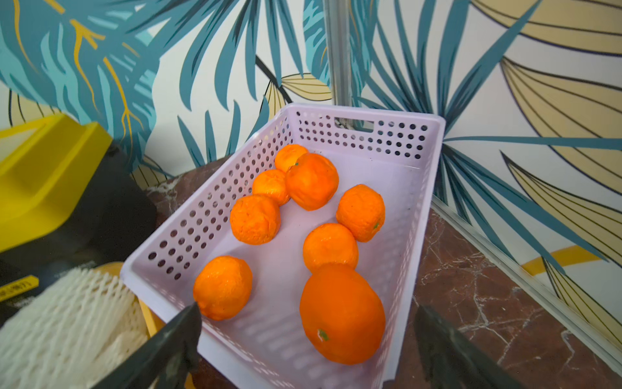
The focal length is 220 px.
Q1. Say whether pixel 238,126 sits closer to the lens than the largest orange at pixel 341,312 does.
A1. no

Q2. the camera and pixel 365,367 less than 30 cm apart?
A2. yes

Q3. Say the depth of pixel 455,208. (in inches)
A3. about 13.6 in

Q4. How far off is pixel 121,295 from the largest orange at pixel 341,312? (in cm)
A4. about 20.5 cm

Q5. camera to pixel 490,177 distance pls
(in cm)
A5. about 27.0 cm

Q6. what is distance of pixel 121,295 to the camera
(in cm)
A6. about 20.6 cm

